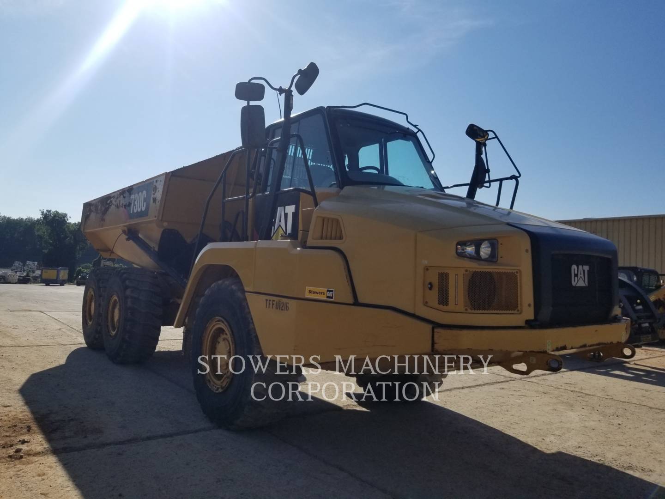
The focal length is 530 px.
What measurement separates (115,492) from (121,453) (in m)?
0.65

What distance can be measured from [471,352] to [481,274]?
47cm

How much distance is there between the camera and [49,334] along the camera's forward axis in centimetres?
928

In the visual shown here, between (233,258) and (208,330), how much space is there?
2.37ft

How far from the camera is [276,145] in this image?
4.81m

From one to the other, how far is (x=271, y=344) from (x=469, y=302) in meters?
1.45

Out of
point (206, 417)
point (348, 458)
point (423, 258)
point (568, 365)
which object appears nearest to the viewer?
point (423, 258)

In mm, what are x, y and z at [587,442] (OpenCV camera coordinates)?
(2192, 1660, 4559)

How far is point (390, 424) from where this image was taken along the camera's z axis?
4.88 m

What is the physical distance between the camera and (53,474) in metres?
3.31

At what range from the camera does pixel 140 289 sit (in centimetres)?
670

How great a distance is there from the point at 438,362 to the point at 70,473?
2.43 metres

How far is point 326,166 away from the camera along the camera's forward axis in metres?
4.45

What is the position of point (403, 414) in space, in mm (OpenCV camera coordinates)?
(707, 1636, 5258)

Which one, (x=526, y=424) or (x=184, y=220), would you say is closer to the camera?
(x=526, y=424)

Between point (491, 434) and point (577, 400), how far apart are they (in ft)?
6.63

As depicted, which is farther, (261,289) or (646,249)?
(646,249)

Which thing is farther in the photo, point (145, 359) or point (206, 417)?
point (145, 359)

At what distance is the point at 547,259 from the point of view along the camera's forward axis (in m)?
3.25

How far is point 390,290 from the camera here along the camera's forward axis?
10.8 feet

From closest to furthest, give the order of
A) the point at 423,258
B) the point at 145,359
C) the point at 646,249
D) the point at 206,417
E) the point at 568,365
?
1. the point at 423,258
2. the point at 206,417
3. the point at 145,359
4. the point at 568,365
5. the point at 646,249

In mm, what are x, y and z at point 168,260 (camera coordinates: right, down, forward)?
(-2214, 153, 7156)

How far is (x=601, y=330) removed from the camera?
3.57 metres
